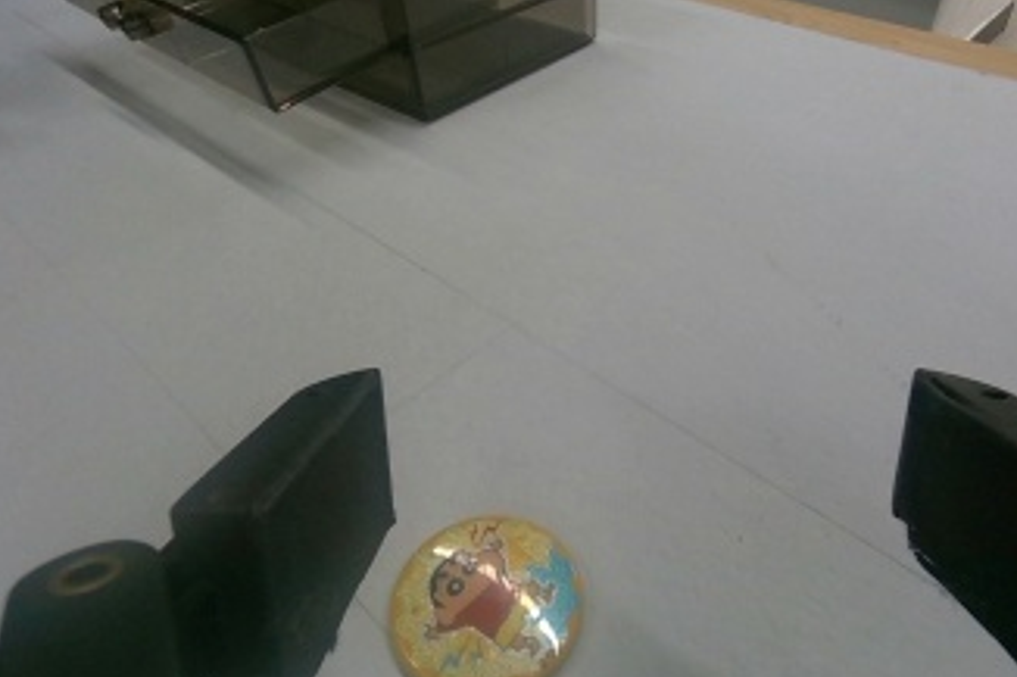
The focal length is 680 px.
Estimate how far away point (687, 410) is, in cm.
20.1
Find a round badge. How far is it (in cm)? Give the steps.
Location: (488, 597)
Endpoints: (391, 611), (578, 611)
Size in the image = 578 − 391 = 187 px
Real size ≈ 4.3 cm
Depth = focal length × real size ÷ size in the image = 680 × 4.3 ÷ 187 = 15.6 cm
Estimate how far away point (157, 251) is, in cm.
26.9
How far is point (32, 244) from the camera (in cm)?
27.5
